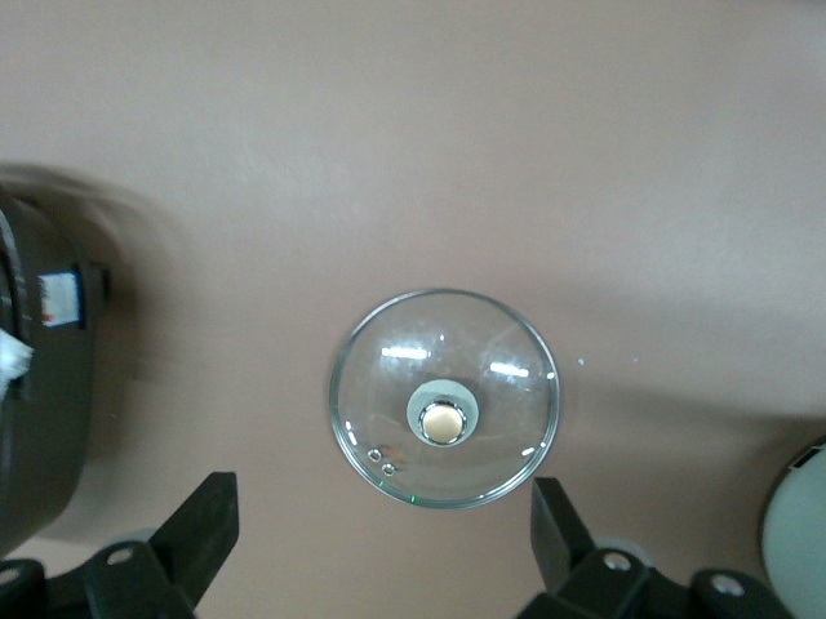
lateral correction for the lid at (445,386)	right
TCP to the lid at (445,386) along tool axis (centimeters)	32.7
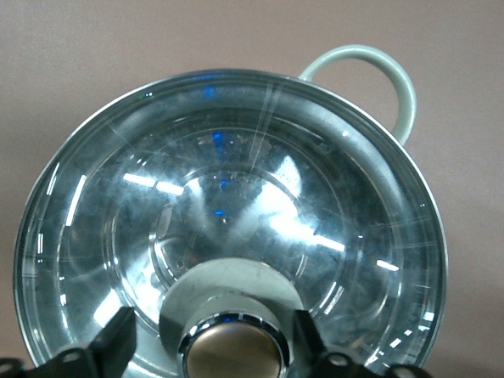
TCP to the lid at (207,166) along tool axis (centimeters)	6.5
